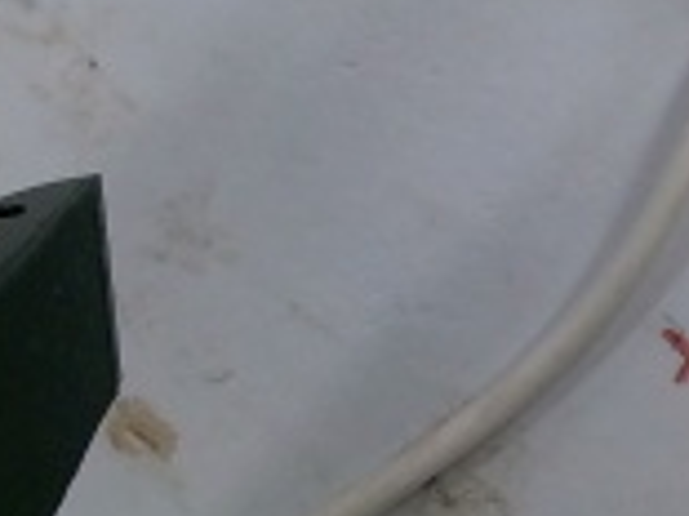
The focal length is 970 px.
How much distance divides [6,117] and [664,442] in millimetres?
157

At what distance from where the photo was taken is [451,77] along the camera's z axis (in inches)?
8.12

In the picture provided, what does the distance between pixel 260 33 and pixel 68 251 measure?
12.2 centimetres

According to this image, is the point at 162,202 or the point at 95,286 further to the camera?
the point at 162,202

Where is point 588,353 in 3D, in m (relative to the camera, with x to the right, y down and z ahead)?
(0.050, 0.020, 0.198)

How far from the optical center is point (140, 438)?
20.6cm

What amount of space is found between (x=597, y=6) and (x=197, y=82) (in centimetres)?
8.9

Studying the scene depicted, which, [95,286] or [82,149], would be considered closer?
[95,286]

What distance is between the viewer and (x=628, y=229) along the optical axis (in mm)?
199

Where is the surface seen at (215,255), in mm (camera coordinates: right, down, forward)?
(-27, -1, 208)

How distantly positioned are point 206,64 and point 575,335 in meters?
0.098

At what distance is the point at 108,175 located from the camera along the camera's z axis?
0.698 feet

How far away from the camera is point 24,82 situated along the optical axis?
217mm

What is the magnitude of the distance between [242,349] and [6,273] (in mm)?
121

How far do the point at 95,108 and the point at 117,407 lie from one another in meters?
0.065

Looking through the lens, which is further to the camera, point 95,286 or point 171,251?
point 171,251

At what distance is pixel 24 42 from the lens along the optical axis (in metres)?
0.218

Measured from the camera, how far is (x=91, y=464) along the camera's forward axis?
20.7cm

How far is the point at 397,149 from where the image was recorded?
20.6cm

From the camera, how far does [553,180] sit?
202mm

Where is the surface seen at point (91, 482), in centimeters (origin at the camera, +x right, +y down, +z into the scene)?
(-5.3, 4.7, 20.6)
